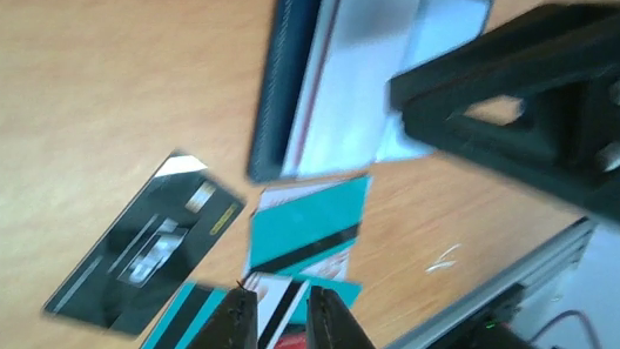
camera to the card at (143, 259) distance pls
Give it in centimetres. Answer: Approx. 20.2 centimetres
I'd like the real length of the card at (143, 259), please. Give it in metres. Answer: Approx. 0.083 metres
